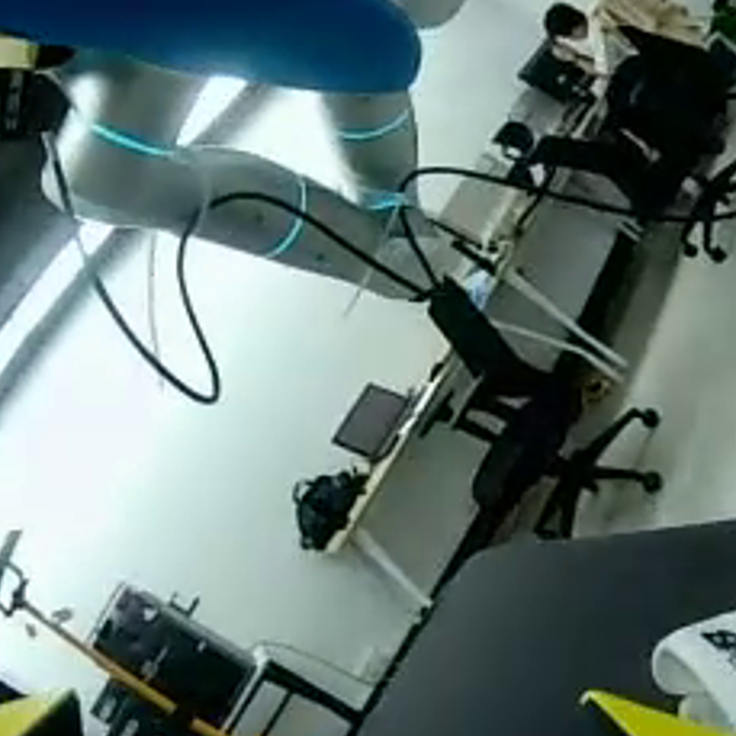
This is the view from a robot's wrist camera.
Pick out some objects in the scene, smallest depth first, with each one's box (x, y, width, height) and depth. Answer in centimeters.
1. black office chair: [444, 376, 218, 206]; 224.8 cm
2. black backpack: [292, 469, 74, 84]; 304.1 cm
3. computer monitor: [334, 386, 77, 77]; 320.1 cm
4. white desk: [328, 90, 302, 521]; 356.4 cm

